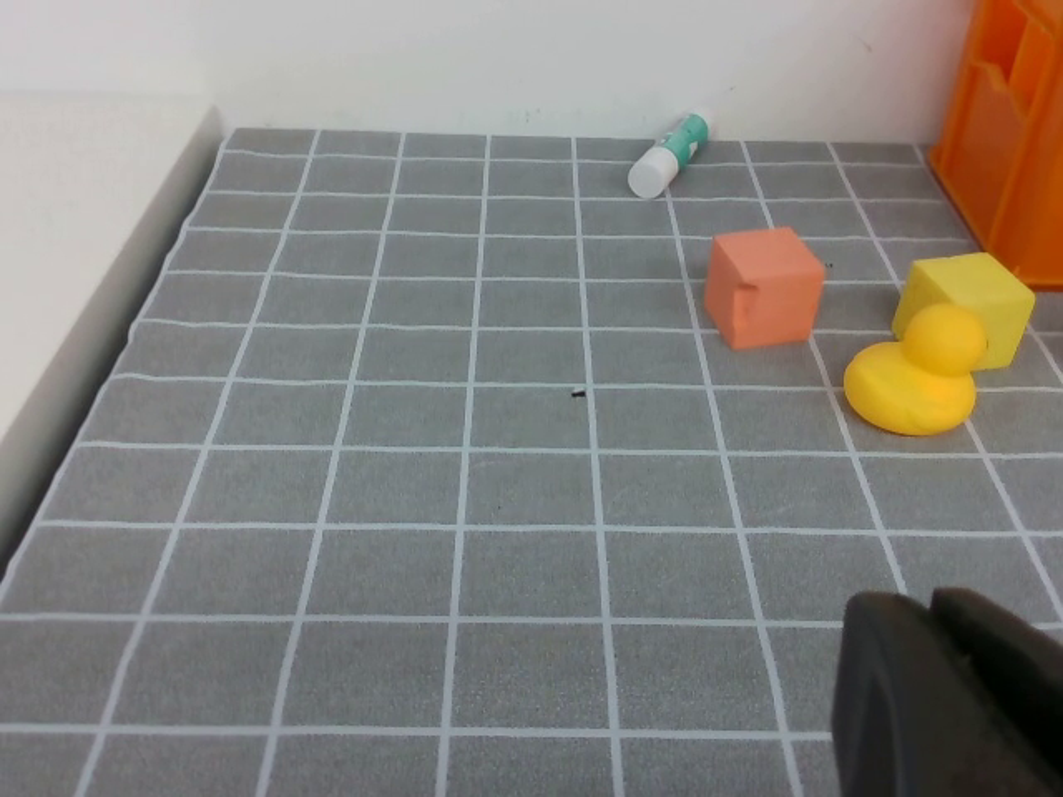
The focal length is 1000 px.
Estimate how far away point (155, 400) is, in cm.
39.9
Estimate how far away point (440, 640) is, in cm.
31.3
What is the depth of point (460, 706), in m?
0.295
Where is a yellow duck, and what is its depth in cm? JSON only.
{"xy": [909, 386], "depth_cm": 38.3}
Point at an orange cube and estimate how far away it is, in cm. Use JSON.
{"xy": [766, 278], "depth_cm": 40.8}
